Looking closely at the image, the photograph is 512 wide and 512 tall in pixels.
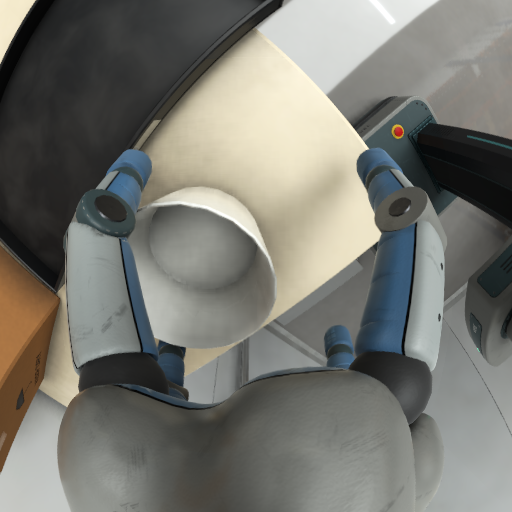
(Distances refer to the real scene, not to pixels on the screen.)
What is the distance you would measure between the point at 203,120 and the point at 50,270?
0.207 meters

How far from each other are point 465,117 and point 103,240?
145.0 centimetres

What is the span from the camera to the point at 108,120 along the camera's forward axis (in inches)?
5.36

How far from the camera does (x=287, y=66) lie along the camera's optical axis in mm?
127

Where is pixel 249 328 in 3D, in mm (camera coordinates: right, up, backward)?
(-4, -46, -157)

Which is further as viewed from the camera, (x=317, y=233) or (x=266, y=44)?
(x=317, y=233)

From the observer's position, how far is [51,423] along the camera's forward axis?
1.160ft

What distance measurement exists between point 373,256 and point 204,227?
3.904 ft

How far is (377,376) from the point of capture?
45 mm

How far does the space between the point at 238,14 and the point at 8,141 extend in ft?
0.705

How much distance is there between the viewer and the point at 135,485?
0.025m

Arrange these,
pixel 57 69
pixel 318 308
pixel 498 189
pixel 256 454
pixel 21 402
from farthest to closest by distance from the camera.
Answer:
pixel 318 308
pixel 498 189
pixel 21 402
pixel 57 69
pixel 256 454

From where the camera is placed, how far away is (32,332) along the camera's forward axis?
0.170m

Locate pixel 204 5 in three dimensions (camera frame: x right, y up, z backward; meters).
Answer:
(-0.032, 0.156, -0.100)

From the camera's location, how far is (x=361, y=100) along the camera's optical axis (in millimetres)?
820

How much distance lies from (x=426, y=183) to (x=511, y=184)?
1.410 feet

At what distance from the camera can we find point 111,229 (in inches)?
2.65

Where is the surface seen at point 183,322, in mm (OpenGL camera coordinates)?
(-53, -49, -177)

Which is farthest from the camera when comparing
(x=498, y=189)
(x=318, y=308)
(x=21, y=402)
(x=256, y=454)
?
(x=318, y=308)

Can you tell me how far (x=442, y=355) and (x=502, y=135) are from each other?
4.457 feet

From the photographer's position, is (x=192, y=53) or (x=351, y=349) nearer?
(x=192, y=53)

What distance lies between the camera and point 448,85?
0.731m

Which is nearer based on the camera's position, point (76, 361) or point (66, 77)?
point (76, 361)
